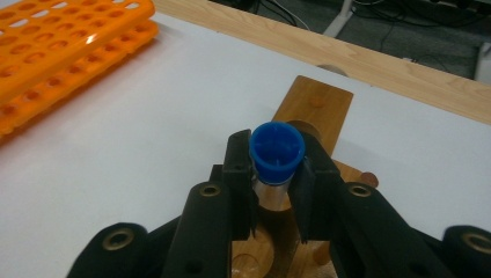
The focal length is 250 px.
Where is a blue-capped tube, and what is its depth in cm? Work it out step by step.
Position in the image: (276, 150)
Opposite edges: (276, 122), (276, 210)
Span in pixels = 210 - 122 = 88 px
True span ~ 3.4 cm
Depth = focal length * true span / span in pixels = 250 * 3.4 / 88 = 9.7 cm
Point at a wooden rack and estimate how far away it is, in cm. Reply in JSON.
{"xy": [313, 101], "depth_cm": 14.1}
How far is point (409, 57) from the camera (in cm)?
130.7
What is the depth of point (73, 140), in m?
0.23
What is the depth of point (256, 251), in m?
0.16
